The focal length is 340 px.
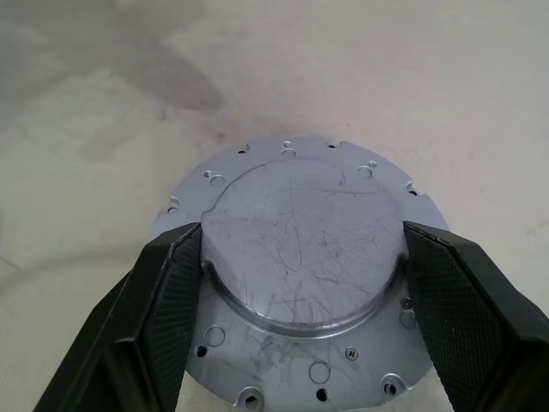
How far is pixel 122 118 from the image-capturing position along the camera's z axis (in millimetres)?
167

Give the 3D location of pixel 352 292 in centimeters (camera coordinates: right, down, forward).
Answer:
(2.2, 2.2, 8.8)

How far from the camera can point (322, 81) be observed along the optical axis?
0.590ft

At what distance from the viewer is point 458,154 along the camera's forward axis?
155 millimetres

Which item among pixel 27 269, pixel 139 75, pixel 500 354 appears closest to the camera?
pixel 500 354

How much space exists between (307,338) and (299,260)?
0.020 m

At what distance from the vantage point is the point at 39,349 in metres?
0.108

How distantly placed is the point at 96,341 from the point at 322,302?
5.2 centimetres

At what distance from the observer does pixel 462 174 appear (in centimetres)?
14.8

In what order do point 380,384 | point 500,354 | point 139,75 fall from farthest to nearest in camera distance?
point 139,75, point 380,384, point 500,354

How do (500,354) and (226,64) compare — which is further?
(226,64)

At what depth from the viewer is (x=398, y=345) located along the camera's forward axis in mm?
86

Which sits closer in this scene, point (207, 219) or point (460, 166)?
point (207, 219)

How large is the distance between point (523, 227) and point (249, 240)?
114mm

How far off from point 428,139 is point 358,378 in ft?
0.393

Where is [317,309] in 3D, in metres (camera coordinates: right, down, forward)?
(0.012, 0.025, 0.085)

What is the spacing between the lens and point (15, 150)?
0.155 meters

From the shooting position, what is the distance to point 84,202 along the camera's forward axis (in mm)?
140

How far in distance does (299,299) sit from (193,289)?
0.028m

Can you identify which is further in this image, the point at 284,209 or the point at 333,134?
the point at 333,134

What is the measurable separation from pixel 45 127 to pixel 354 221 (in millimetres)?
153

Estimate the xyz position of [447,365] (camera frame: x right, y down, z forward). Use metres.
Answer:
(0.039, 0.034, 0.073)

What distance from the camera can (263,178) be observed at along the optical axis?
11.0 centimetres
